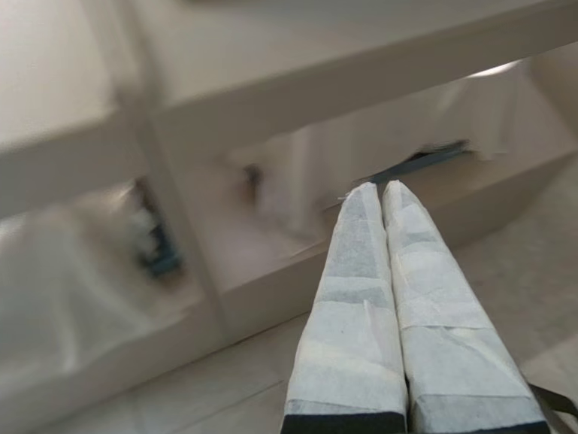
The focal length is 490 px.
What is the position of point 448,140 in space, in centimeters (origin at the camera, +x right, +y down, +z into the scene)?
(29.7, -14.2, 89.0)

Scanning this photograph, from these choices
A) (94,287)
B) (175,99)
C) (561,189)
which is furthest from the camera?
(561,189)

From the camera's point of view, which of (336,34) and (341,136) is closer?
(336,34)

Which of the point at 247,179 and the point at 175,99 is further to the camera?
the point at 247,179

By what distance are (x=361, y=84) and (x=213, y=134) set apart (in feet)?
0.50

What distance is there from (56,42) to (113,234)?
1.195ft

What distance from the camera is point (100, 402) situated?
43.62 inches

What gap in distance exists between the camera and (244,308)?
0.96 meters

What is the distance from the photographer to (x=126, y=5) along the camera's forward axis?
0.45m

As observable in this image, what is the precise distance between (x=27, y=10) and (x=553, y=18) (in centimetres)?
51.9

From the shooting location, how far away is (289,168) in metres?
0.78

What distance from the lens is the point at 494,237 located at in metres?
1.34

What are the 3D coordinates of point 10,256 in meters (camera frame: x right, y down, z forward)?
(-0.362, 0.052, 0.681)

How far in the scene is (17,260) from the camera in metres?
0.69

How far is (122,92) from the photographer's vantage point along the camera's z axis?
37.9 cm

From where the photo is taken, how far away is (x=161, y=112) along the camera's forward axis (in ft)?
1.34

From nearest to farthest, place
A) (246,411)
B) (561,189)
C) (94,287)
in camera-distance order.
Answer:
(94,287) < (246,411) < (561,189)

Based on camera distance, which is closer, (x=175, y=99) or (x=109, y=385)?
(x=175, y=99)

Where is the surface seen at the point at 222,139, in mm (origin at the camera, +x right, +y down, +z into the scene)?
(-61, -73, 475)

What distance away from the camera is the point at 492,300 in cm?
126.6

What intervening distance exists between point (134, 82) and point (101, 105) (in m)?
0.03

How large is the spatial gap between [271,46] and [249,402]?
3.027 ft

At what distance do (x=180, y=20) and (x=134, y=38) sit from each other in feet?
0.14
